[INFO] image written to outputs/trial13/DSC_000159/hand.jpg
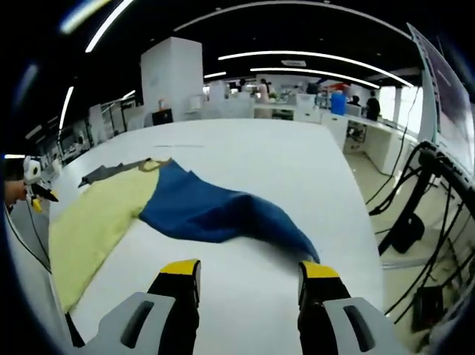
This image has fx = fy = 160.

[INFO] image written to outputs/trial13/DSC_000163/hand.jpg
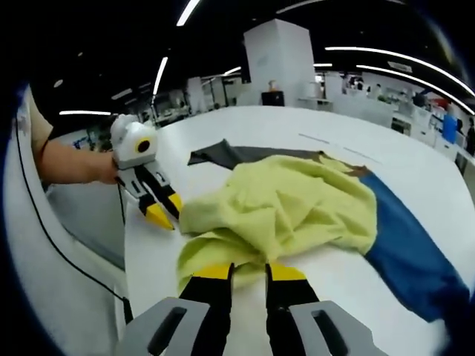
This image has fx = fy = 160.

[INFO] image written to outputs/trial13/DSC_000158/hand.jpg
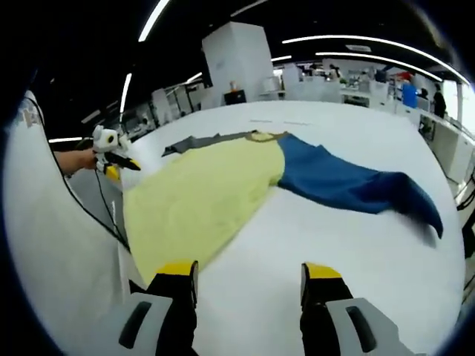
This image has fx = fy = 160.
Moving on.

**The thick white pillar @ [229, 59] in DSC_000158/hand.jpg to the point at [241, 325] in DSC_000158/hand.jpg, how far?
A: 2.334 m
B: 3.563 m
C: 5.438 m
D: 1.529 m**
B: 3.563 m

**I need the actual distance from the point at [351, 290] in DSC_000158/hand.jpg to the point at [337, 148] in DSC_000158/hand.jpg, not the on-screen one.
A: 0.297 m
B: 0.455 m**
A: 0.297 m

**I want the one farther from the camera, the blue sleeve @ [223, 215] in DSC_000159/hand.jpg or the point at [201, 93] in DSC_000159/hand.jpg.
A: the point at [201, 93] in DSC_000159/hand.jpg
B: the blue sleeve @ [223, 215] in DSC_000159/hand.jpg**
A: the point at [201, 93] in DSC_000159/hand.jpg

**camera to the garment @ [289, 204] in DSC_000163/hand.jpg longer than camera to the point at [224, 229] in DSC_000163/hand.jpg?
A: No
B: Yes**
B: Yes

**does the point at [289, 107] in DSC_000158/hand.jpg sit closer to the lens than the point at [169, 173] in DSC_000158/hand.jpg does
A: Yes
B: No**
B: No

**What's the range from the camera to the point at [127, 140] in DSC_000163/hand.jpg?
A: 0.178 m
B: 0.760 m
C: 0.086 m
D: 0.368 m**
A: 0.178 m

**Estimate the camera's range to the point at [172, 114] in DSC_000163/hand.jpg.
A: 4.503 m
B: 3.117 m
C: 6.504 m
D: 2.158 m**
A: 4.503 m

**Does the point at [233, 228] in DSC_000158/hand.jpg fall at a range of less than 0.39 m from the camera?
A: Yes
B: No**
A: Yes

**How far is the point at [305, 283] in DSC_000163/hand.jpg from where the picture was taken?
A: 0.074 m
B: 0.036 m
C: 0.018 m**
A: 0.074 m

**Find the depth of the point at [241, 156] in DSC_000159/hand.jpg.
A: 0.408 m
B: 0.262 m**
A: 0.408 m

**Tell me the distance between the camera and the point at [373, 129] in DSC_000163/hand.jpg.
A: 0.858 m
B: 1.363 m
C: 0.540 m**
C: 0.540 m

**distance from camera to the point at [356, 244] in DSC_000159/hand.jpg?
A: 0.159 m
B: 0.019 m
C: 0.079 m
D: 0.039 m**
A: 0.159 m

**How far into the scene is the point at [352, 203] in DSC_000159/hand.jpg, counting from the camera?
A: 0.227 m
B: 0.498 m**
A: 0.227 m

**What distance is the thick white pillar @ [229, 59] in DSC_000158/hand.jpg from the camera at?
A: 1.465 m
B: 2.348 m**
B: 2.348 m

